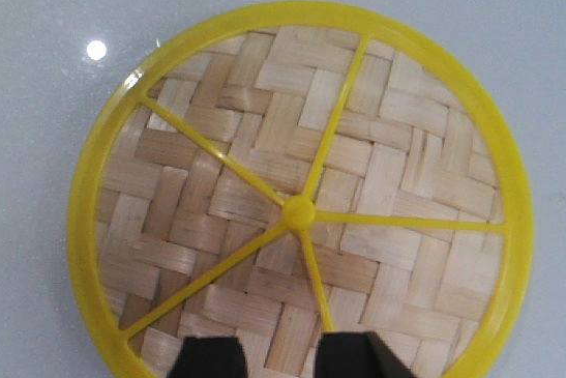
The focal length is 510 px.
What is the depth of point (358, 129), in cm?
23.0
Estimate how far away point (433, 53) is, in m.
0.248
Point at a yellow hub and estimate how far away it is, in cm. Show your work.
Location: (298, 212)
Edges: (281, 213), (315, 213)
Size in the image = 315 - 281 = 34 px
Real size ≈ 1.4 cm
Depth = focal length · real size / size in the image = 510 · 1.4 / 34 = 21.0 cm
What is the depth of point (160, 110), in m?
0.242
